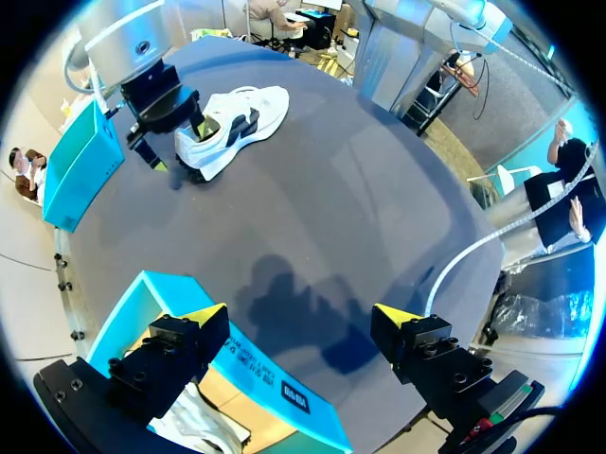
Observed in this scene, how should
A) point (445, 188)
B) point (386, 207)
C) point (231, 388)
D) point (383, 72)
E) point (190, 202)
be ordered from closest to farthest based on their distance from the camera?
1. point (231, 388)
2. point (190, 202)
3. point (386, 207)
4. point (445, 188)
5. point (383, 72)

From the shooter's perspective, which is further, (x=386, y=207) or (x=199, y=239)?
(x=386, y=207)

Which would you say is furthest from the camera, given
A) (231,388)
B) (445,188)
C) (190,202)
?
(445,188)

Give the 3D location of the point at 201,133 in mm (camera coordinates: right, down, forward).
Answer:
(-183, -179, 302)

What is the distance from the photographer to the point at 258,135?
38.4cm

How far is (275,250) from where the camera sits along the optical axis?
0.345m

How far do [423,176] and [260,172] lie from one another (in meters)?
0.387

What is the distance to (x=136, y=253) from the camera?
1.032ft

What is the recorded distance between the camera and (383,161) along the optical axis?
0.414 meters

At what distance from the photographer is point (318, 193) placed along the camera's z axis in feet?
1.242

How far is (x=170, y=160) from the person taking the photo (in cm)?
37.3

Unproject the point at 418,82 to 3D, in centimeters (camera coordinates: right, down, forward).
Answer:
(49.4, -63.1, 56.0)

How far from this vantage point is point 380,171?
0.406m

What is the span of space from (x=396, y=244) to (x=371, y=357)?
0.748 feet

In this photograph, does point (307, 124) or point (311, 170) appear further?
point (307, 124)

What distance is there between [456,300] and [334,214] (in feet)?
1.195

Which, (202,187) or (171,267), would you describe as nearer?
(171,267)

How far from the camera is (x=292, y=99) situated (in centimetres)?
44.4

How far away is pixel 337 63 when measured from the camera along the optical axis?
1.674 metres

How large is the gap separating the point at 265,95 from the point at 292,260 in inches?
14.21

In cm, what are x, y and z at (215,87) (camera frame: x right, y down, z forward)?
(-25.9, -43.5, 44.7)

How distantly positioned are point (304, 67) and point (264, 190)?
1.599 ft

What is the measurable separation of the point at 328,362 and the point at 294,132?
0.474 m
